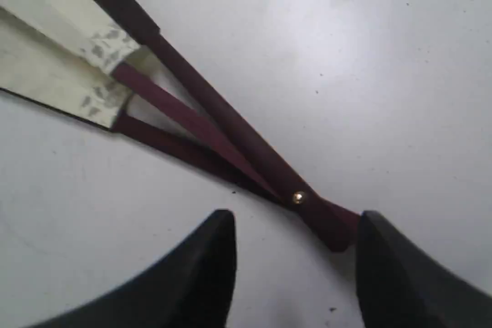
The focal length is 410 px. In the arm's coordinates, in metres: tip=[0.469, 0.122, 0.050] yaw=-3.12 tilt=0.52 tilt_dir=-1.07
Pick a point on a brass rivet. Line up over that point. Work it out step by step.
Brass rivet: pixel (298, 197)
Going straight down, the gripper lands at: (329, 225)
Gap right in the picture ≈ -0.014 m
Gap up in the picture ≈ 0.011 m
Picture right, in the arm's axes = (cos(yaw), sin(yaw)) = (cos(-3.12), sin(-3.12)) = (-1.000, -0.022)
Picture up, in the arm's axes = (-sin(yaw), cos(yaw)) = (0.022, -1.000)
Move = gap right × picture right + gap up × picture up = -0.014 × (-1.000, -0.022) + 0.011 × (0.022, -1.000) = (0.014, -0.011) m
Goal = tip + move = (0.469, 0.122) + (0.014, -0.011) = (0.483, 0.111) m
Length of the move = √(0.014² + (-0.011)²) = 0.018 m
Lined up before moving (within 0.02 m)? 0.018 < 0.02, so yes
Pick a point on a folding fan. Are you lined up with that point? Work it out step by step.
Folding fan: pixel (204, 127)
Going straight down, the gripper lands at: (329, 225)
Gap right in the picture ≈ -0.059 m
Gap up in the picture ≈ 0.044 m
Picture right, in the arm's axes = (cos(yaw), sin(yaw)) = (cos(-3.12), sin(-3.12)) = (-1.000, -0.022)
Picture up, in the arm's axes = (-sin(yaw), cos(yaw)) = (0.022, -1.000)
Move = gap right × picture right + gap up × picture up = -0.059 × (-1.000, -0.022) + 0.044 × (0.022, -1.000) = (0.060, -0.043) m
Goal = tip + move = (0.469, 0.122) + (0.060, -0.043) = (0.529, 0.079) m
Length of the move = √(0.060² + (-0.043)²) = 0.074 m
Lined up (within 0.02 m)? 0.074 ≥ 0.02, so no
